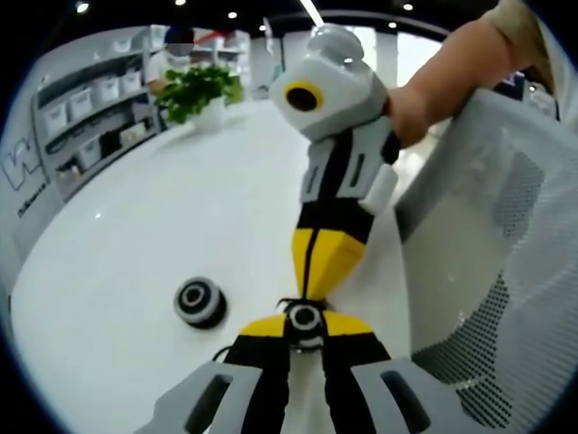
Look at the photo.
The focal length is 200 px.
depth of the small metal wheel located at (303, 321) 4.7 in.
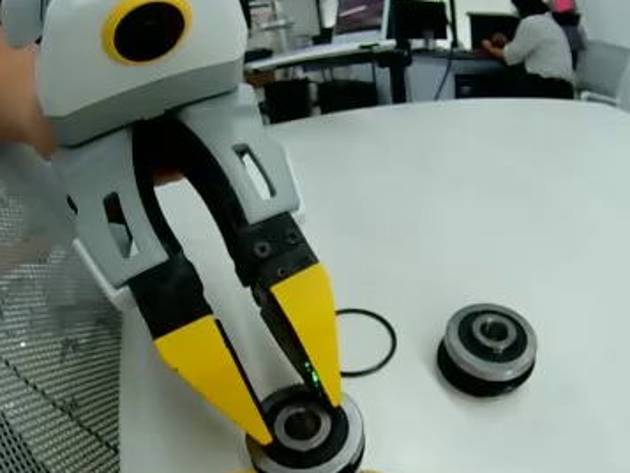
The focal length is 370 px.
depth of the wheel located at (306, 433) 4.4 in.
